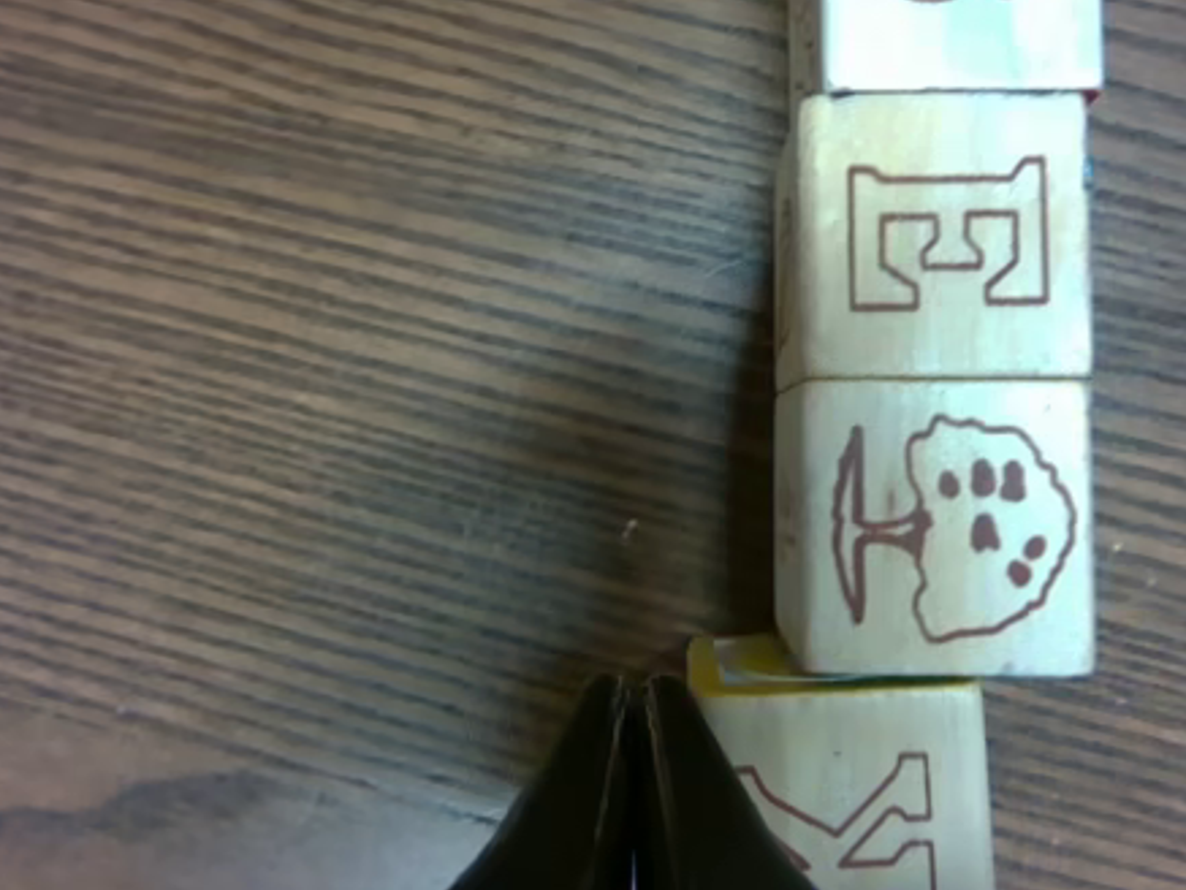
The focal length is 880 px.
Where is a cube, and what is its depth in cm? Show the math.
Position in the image: (937, 231)
Endpoints: (929, 97), (935, 377)
Apparent size = sqrt((935 - 929)^2 + (377 - 97)^2) = 280 px
Actual size ≈ 3.0 cm
Distance = focal length * actual size / apparent size = 880 * 3.0 / 280 = 9.4 cm
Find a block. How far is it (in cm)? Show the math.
Position in the image: (937, 576)
Endpoints: (932, 384), (936, 675)
Apparent size = sqrt((936 - 932)^2 + (675 - 384)^2) = 291 px
Actual size ≈ 2.9 cm
Distance = focal length * actual size / apparent size = 880 * 2.9 / 291 = 8.8 cm
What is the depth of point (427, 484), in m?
0.122
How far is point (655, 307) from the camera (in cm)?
12.2
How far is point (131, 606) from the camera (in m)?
0.123
